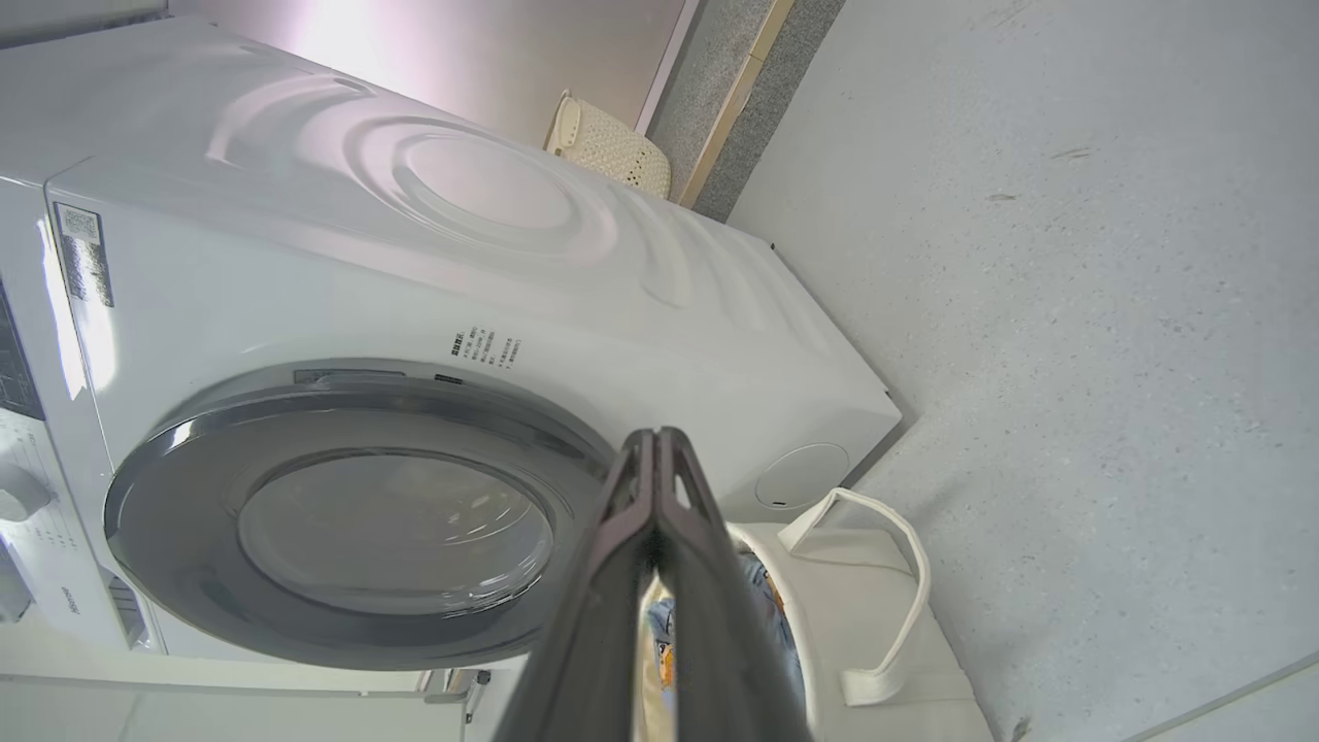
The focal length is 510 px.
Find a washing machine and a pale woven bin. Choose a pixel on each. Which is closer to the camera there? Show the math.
Washing machine: pixel (359, 321), depth ≈ 35.8 cm
Pale woven bin: pixel (593, 140), depth ≈ 95.2 cm
Comparison: 35.8 < 95.2
Closer to the camera: washing machine
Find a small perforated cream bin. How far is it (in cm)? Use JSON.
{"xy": [886, 681], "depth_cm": 32.7}
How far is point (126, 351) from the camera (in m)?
0.33
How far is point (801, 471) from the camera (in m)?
0.57
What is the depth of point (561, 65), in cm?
112.1
